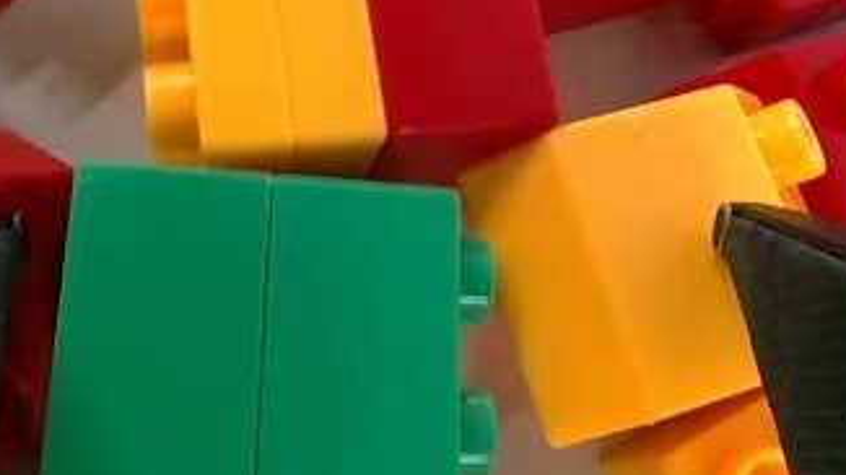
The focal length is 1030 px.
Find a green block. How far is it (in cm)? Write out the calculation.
Position in the image: (154, 393)
Edges: (58, 332), (260, 346)
Size in pixels = √((260 - 58)² + (346 - 332)²) = 202 px
Real size ≈ 1.8 cm
Distance = focal length × real size / size in pixels = 1030 × 1.8 / 202 = 9.2 cm
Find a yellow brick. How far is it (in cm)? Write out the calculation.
Position in the image: (616, 294)
Edges: (621, 112), (718, 397)
Size in pixels = √((718 - 621)² + (397 - 112)²) = 301 px
Real size ≈ 3.1 cm
Distance = focal length × real size / size in pixels = 1030 × 3.1 / 301 = 10.6 cm
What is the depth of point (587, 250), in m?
0.105
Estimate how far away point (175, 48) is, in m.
0.110
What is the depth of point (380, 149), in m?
0.107
